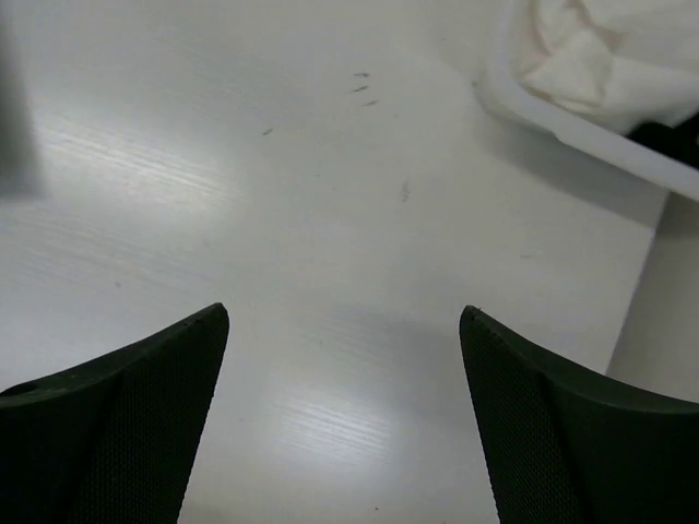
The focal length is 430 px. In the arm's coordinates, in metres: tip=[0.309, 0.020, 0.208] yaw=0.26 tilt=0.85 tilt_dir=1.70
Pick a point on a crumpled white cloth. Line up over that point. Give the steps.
Crumpled white cloth: pixel (612, 49)
Going straight down, the gripper lands at: (316, 275)
Error right in the picture ≈ 0.184 m
Error up in the picture ≈ 0.151 m
Picture right, in the arm's axes = (cos(yaw), sin(yaw)) = (cos(0.26), sin(0.26)) = (0.966, 0.257)
Picture up, in the arm's axes = (-sin(yaw), cos(yaw)) = (-0.257, 0.966)
Move = error right × picture right + error up × picture up = 0.184 × (0.966, 0.257) + 0.151 × (-0.257, 0.966) = (0.139, 0.193) m
New position = tip + move = (0.309, 0.020) + (0.139, 0.193) = (0.448, 0.213) m
Distance to move = √(0.139² + 0.193²) = 0.238 m
Already lined up (within 0.02 m)? 0.238 ≥ 0.02, so no
